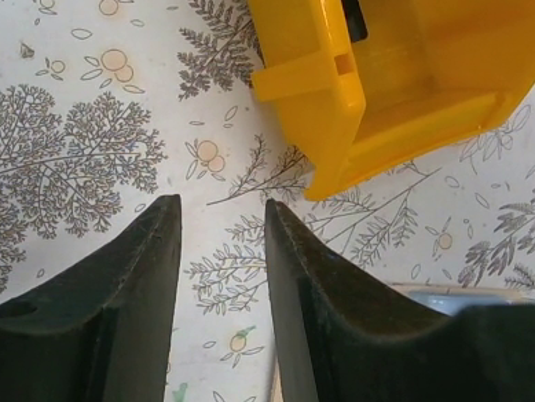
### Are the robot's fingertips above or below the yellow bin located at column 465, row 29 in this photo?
The robot's fingertips appear below the yellow bin located at column 465, row 29 in the photo.

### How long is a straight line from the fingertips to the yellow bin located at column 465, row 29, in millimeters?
About 188 mm from the yellow bin located at column 465, row 29.

